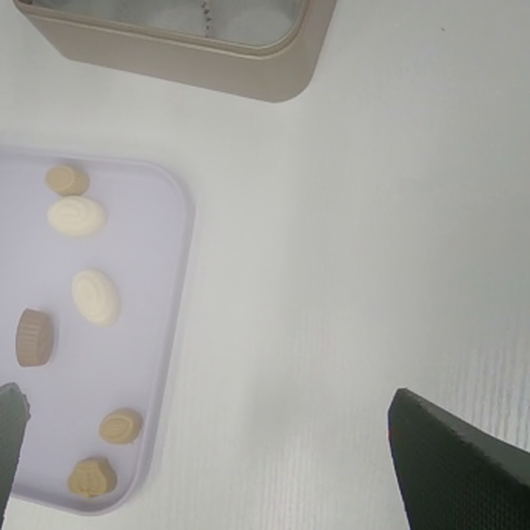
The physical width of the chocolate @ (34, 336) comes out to 2.3 centimeters.
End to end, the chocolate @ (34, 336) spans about 3.4 centimeters.
